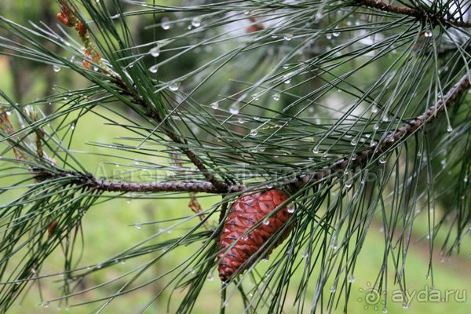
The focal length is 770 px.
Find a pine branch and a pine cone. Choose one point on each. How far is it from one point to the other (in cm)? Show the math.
Pine branch: at (296, 181), depth ≈ 59.4 cm
Pine cone: at (246, 221), depth ≈ 58.0 cm
Offset in the image plane ≈ 4.9 cm
Depth offset = 59.4 - 58.0 = 1.4 cm
Straight-line distance = sqrt(offset in the image plane^2 + depth offset^2) = sqrt(4.9^2 + 1.4^2) = 5.1 cm
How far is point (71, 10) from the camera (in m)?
0.55
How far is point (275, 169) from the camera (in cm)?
59.3
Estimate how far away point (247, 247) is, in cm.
57.6
